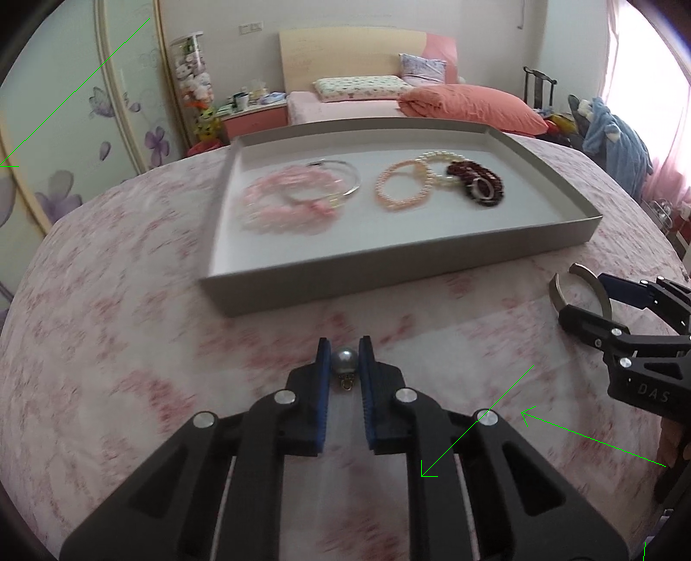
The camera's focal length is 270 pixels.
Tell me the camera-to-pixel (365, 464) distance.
Approx. 0.095 m
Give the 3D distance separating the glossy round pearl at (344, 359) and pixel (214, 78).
Approx. 2.273 m
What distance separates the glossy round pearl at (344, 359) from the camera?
Approx. 0.120 m
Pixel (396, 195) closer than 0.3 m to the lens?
Yep
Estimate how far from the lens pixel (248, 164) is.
Approx. 0.252 m
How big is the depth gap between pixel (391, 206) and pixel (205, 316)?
Approx. 0.056 m
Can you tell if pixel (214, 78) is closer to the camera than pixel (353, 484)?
Nope
